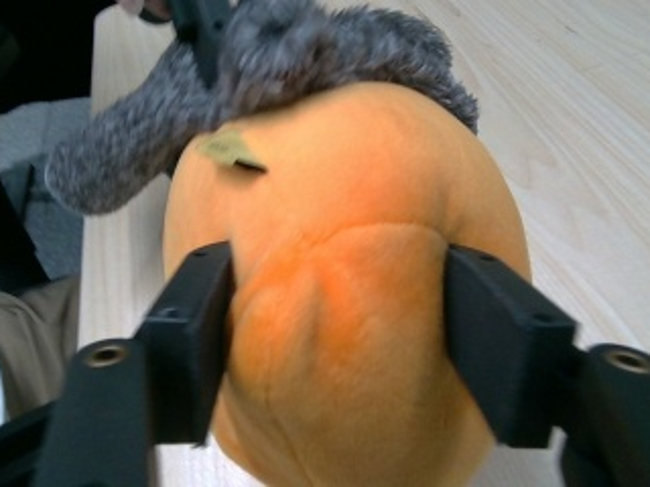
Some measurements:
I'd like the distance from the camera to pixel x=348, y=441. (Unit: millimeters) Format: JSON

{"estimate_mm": 80}

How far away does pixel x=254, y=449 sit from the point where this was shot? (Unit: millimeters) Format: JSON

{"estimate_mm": 86}

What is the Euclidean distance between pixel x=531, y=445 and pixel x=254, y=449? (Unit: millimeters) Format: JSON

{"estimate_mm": 49}

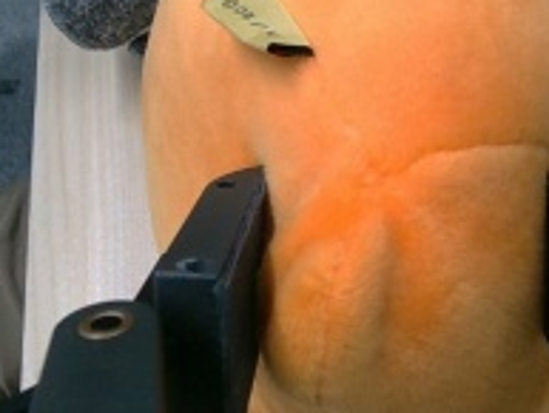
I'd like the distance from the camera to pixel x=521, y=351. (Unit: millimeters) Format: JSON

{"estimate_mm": 84}

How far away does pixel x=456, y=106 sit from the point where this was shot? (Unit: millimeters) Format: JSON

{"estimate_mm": 77}

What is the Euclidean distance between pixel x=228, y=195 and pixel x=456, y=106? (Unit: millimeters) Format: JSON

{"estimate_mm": 33}

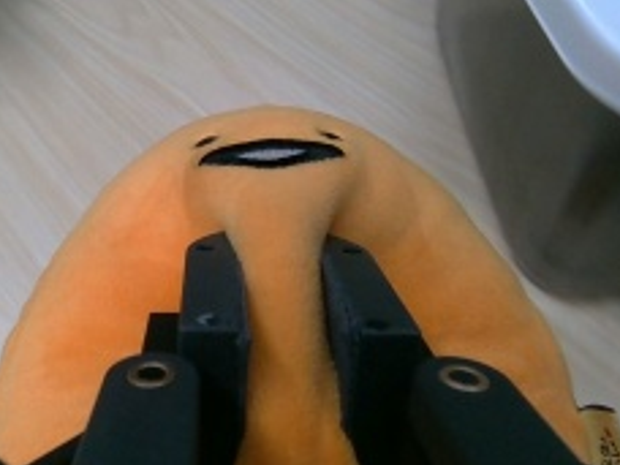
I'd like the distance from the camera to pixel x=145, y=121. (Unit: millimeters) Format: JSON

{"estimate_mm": 329}

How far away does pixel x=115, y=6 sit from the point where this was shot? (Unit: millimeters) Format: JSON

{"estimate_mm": 391}

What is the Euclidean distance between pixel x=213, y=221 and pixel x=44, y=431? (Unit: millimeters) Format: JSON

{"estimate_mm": 50}

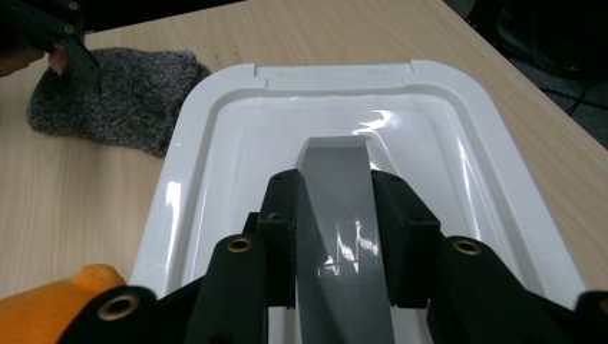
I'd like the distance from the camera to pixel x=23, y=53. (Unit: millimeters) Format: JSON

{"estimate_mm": 273}

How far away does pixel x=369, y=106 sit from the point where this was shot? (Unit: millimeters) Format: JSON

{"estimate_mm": 176}

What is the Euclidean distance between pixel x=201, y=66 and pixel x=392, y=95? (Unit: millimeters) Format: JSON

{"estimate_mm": 264}

